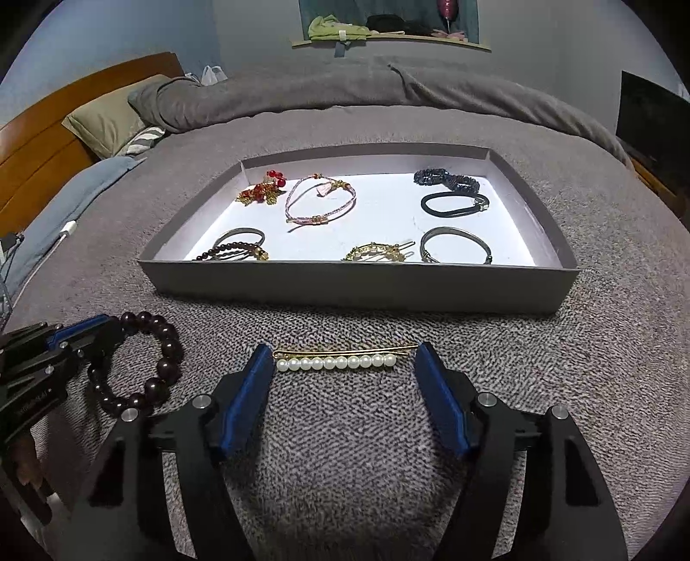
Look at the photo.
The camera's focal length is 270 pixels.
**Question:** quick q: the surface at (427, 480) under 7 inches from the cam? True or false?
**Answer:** true

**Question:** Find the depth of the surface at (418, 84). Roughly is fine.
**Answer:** 21 inches

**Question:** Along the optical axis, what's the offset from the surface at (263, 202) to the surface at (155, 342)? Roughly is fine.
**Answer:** -5 inches

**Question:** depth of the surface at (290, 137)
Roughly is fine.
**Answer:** 17 inches

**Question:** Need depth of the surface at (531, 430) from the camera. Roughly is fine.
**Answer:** 2 inches

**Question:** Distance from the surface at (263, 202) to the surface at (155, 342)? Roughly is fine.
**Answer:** 7 inches

